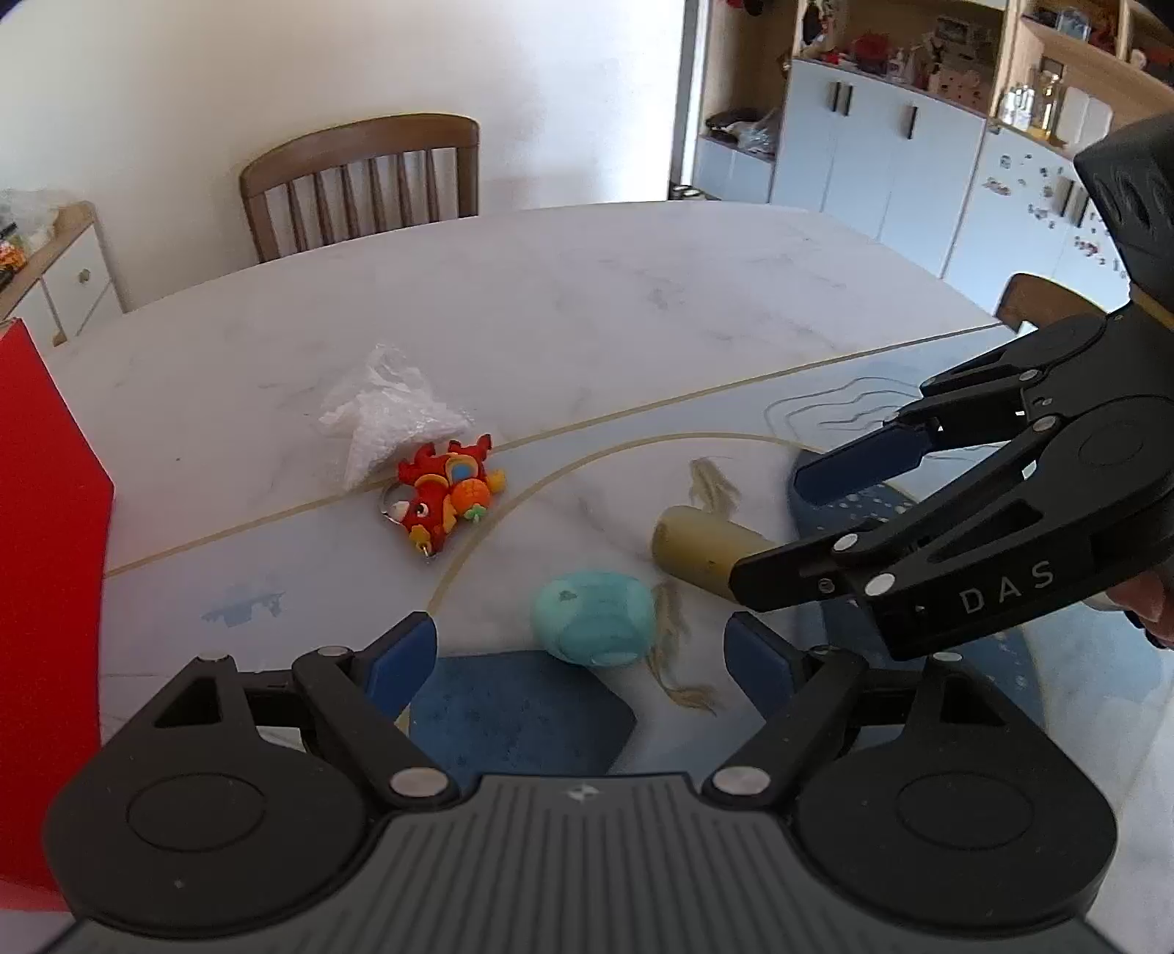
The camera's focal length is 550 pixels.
How broad is the teal toy? Reply in plain English. The teal toy: about 3.7 cm.
Please tell me the depth of the teal toy as seen from the camera. Reply in plain English. Looks like 15.9 cm.
